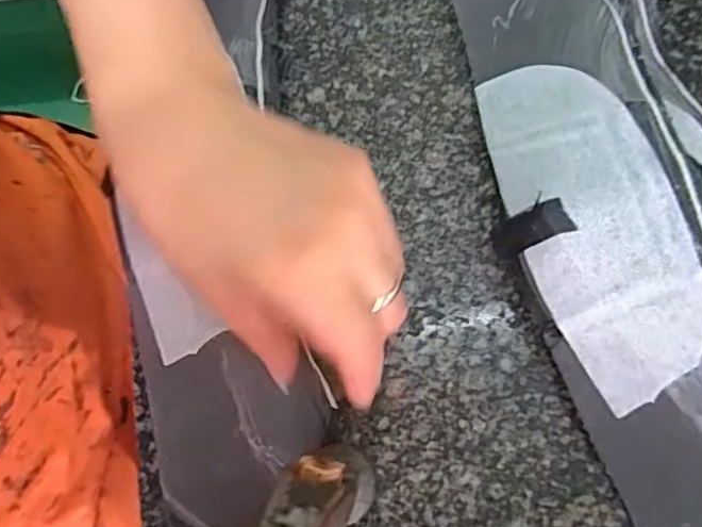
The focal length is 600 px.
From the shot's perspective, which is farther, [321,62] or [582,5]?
[321,62]

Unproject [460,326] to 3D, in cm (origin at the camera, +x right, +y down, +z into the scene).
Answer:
(4.9, 2.7, 26.2)

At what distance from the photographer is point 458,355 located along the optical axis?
260mm

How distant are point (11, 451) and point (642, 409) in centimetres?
31.7

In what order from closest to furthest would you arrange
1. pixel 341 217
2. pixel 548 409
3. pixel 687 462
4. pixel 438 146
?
pixel 341 217 < pixel 687 462 < pixel 548 409 < pixel 438 146

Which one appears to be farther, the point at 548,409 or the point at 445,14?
the point at 445,14

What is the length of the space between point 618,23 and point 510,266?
118 mm

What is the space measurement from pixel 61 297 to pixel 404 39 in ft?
0.799

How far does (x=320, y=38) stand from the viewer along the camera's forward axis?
0.295 metres

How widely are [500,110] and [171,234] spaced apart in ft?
0.484

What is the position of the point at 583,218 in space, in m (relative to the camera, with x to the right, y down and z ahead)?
(0.087, -0.017, 0.214)

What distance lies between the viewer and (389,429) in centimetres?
25.8

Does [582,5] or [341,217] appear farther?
[582,5]

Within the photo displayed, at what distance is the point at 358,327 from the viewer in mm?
217

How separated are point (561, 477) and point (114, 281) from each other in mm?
293

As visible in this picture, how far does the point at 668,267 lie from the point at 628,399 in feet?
0.180

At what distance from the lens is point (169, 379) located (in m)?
0.270

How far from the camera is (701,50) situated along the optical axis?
10.72 inches

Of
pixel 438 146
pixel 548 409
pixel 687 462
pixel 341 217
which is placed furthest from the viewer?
pixel 438 146

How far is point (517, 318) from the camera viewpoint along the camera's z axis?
0.852 feet

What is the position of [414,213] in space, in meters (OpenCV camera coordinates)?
(0.030, -0.024, 0.274)

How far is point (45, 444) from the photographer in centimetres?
35.8

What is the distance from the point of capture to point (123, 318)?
40.0cm
